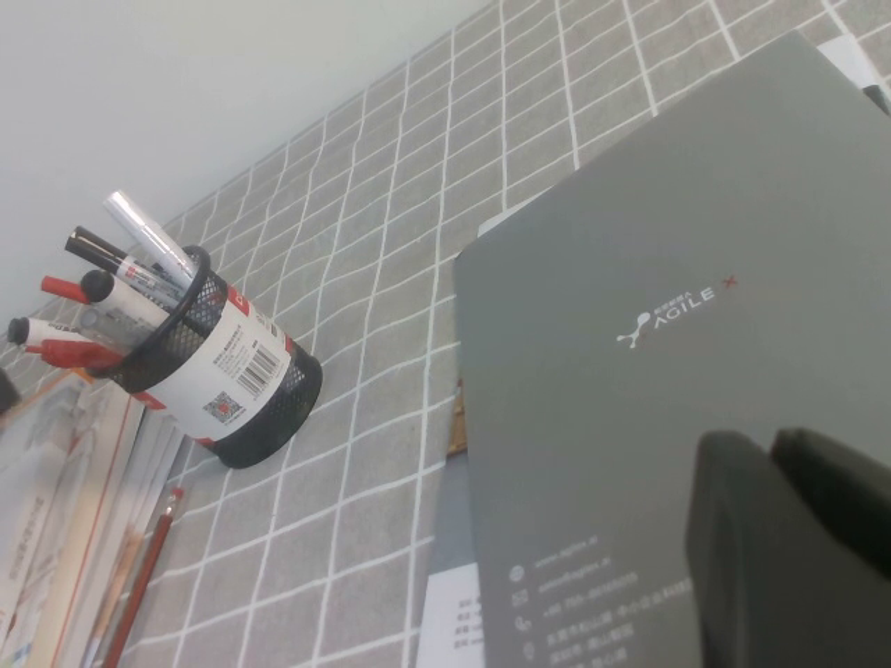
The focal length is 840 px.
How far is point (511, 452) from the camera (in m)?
0.350
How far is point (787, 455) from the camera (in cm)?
10.5
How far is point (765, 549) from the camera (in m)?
0.080
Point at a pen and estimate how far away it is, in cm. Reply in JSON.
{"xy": [125, 212], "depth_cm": 41.6}
